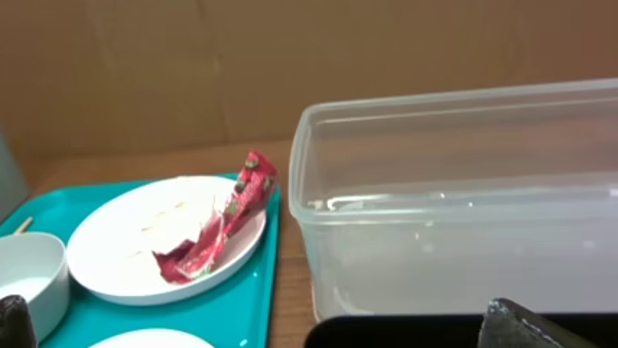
1. Can you see whether the spot at (x=312, y=238) or the spot at (x=54, y=246) is farther from the camera?
Options: the spot at (x=54, y=246) | the spot at (x=312, y=238)
the spot at (x=54, y=246)
2. What's the range from the camera to the spot at (x=386, y=290)?
Options: 31.1 cm | 61.6 cm
31.1 cm
3. Camera distance of the spot at (x=101, y=52)?
Options: 58.8 cm | 173.6 cm | 101.0 cm
58.8 cm
4. From the camera, how far is the spot at (x=419, y=233)?
Options: 28.2 cm | 50.9 cm
28.2 cm
